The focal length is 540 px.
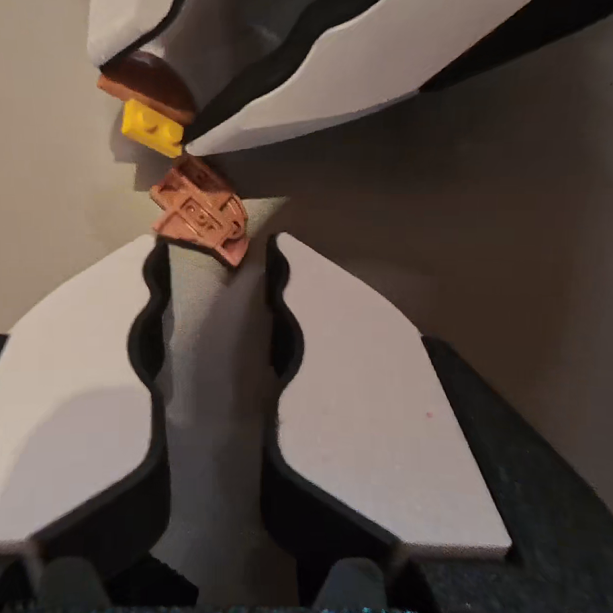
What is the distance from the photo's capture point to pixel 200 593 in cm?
14.9

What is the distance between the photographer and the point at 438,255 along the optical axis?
0.532 feet

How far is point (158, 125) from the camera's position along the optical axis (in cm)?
12.5

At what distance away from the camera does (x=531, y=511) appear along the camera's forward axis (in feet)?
0.236

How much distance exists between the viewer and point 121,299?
0.318 feet

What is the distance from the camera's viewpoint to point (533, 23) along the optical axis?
114 millimetres

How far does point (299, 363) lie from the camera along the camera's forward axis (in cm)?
8.9

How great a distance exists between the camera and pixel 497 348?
0.540 feet
